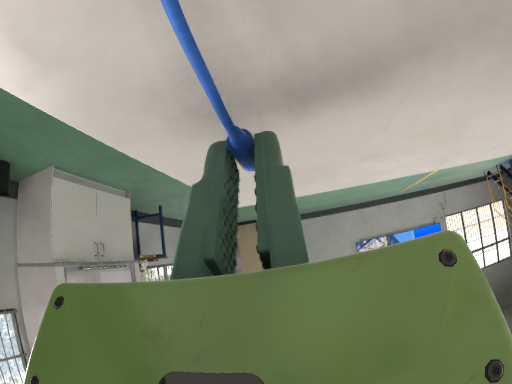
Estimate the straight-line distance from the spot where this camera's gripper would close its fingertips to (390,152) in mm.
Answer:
178

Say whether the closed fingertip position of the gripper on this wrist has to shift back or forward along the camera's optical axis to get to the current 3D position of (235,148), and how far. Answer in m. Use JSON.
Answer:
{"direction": "back", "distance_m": 0.028}

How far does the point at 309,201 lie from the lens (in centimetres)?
572.4

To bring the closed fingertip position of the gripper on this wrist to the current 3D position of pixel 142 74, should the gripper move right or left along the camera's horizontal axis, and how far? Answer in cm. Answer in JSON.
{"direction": "left", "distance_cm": 4.1}

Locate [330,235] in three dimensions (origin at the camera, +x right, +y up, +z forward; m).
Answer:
(2.293, -1.339, 7.639)

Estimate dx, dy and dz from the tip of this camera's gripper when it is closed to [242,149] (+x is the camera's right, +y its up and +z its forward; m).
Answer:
(-0.001, -0.011, -0.029)

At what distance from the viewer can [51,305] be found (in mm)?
51

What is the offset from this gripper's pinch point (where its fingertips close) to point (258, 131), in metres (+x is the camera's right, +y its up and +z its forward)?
(0.007, 0.009, 0.020)

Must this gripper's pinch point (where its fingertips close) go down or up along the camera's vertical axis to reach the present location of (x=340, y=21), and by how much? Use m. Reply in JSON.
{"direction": "up", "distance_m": 0.033}

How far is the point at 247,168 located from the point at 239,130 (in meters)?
0.04

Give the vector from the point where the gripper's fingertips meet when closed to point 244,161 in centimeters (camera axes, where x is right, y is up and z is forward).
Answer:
(0.0, -1.5, -1.7)

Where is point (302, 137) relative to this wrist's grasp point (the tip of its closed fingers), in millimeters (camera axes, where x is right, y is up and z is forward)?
(39, 10, 39)

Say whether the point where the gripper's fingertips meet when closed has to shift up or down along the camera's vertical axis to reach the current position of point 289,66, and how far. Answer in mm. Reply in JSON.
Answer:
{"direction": "up", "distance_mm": 25}

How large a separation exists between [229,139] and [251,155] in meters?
0.01

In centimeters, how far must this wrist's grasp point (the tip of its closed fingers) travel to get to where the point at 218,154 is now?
3.4

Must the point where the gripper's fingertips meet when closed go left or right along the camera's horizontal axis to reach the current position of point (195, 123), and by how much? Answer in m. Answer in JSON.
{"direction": "left", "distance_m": 0.029}

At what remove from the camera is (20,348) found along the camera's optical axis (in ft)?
4.70

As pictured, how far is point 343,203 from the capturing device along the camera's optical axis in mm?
7057

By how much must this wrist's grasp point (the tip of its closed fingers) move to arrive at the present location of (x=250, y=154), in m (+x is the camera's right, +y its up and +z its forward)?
(0.003, -0.012, -0.023)
